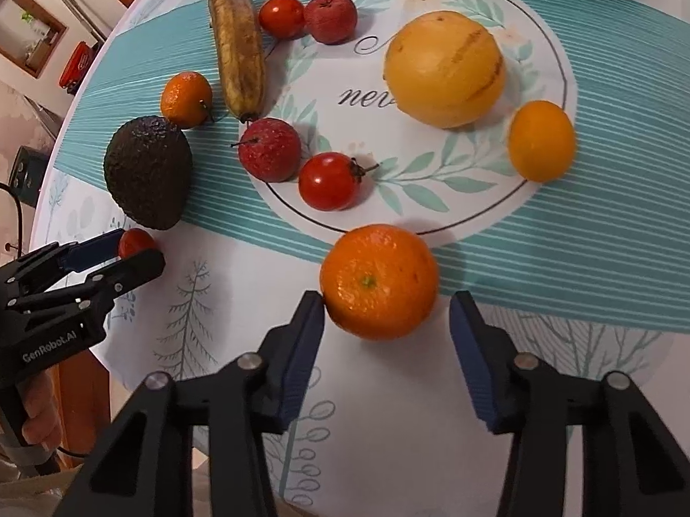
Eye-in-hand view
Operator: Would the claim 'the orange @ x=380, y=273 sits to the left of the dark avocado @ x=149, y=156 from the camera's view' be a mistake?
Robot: Yes.
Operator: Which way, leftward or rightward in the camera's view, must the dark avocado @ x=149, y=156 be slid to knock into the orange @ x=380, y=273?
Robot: Rightward.
